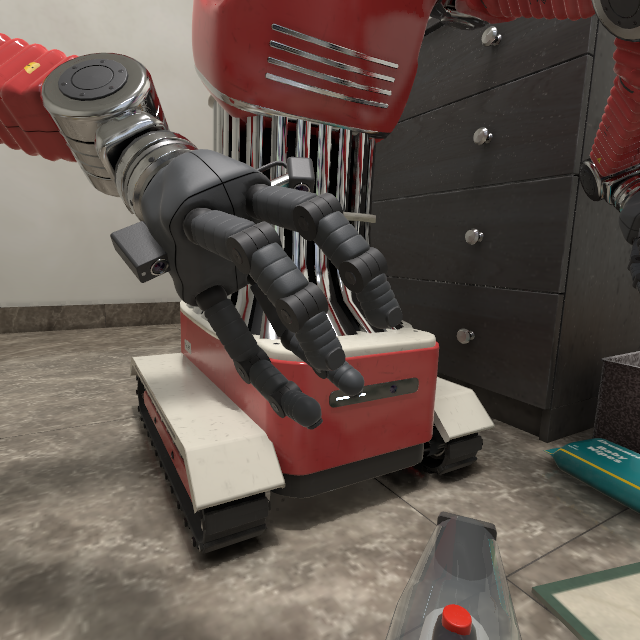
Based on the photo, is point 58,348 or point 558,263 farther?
point 58,348

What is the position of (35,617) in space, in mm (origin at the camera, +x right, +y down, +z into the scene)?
(-274, 287, 408)

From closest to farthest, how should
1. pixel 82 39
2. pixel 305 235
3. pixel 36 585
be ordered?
1. pixel 305 235
2. pixel 36 585
3. pixel 82 39

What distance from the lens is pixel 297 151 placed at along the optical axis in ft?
2.023

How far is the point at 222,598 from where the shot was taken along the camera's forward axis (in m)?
0.436

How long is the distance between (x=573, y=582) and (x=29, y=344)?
1680mm

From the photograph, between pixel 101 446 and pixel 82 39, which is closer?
pixel 101 446

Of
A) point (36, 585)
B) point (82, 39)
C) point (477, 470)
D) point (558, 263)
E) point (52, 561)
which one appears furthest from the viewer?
point (82, 39)

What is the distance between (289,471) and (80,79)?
17.26 inches

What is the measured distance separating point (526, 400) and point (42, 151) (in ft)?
2.810

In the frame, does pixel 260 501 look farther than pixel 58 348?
No

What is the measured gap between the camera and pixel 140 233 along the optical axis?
0.241 metres

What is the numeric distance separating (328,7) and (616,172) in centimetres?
47.4

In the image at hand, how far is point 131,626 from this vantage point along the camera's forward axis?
40.1cm

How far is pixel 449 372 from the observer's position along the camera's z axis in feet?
3.302

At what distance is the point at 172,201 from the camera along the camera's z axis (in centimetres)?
21.3

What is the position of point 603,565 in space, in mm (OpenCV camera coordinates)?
(335, 290, 501)

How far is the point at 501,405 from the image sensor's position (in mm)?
925

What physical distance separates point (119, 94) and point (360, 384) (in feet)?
0.772

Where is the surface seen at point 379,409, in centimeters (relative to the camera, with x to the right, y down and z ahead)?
(8.0, 12.0, 56.7)

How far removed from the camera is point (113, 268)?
6.014 feet

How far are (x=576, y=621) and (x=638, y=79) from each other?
57.9 cm

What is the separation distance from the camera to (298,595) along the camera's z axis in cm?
44.3
